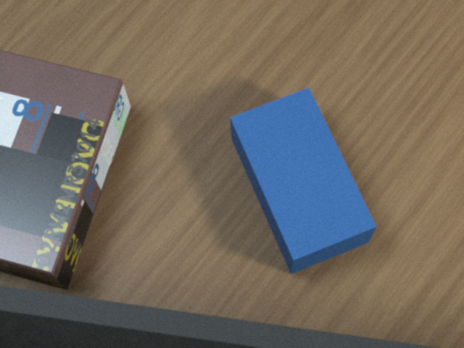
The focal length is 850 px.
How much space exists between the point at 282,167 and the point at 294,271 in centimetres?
4.5

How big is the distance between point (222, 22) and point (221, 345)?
20.4cm

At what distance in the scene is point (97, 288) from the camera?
0.359 meters

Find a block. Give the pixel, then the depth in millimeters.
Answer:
[301, 180], 348 millimeters

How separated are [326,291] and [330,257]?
15 millimetres

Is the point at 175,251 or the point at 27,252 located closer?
the point at 27,252

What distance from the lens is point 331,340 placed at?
0.230 m

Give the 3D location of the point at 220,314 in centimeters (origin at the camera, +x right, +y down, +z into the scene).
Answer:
(-0.5, 5.9, 35.4)

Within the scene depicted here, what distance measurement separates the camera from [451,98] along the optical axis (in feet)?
1.265

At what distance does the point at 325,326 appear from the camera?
0.351 m

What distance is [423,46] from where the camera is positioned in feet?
1.296

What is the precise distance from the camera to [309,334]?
231 mm

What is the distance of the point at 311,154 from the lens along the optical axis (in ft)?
1.155

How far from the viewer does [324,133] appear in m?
0.355

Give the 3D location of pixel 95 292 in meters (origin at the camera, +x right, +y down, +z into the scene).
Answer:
(-0.058, 0.050, 0.358)

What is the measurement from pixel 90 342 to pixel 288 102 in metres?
0.140
